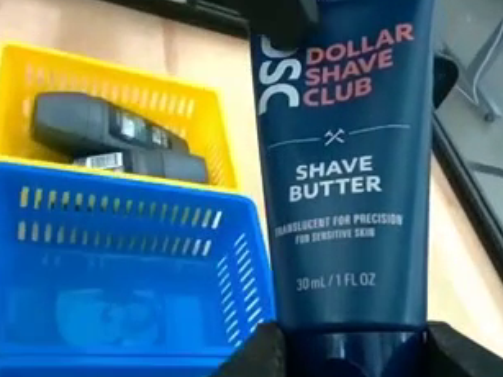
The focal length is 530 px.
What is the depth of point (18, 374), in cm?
22.0
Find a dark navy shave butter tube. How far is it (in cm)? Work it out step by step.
Location: (346, 86)
Endpoints: (266, 191), (428, 195)
Span in pixels = √((428 − 266)² + (195 − 191)²) = 162 px
Actual span ≈ 3.2 cm
Distance = focal length × actual span ÷ span in pixels = 530 × 3.2 ÷ 162 = 10.5 cm
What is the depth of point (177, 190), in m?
0.318
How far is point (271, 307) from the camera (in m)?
0.294
